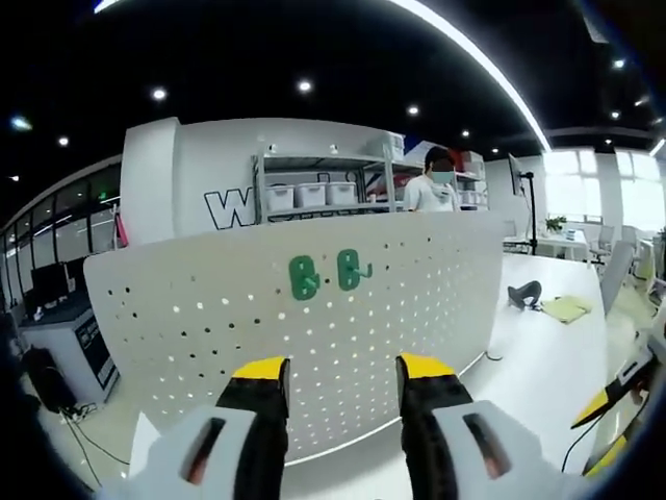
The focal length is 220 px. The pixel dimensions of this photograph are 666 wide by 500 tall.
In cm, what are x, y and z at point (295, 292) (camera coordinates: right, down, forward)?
(-4.3, 3.6, 21.1)

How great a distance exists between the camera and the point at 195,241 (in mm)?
164

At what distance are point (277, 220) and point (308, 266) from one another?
2.462 meters

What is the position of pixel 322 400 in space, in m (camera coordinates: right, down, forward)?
(-0.022, 0.190, 0.242)

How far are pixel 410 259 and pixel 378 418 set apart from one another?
0.276 metres

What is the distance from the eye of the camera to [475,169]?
382.8 cm

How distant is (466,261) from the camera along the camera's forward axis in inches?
13.43

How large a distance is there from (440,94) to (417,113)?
1.999ft

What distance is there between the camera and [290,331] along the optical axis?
214 mm

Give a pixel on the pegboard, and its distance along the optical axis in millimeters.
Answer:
(416, 313), 294 millimeters

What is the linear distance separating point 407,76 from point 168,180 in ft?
10.155

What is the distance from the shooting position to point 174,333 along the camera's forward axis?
15.9 cm

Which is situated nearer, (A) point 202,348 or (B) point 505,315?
(A) point 202,348

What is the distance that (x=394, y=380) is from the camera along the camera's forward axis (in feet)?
0.974

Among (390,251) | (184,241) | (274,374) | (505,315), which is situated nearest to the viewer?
(274,374)

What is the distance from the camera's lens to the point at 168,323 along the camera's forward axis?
0.156 meters

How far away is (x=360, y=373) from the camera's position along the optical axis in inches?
10.36

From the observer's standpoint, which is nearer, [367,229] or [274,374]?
[274,374]
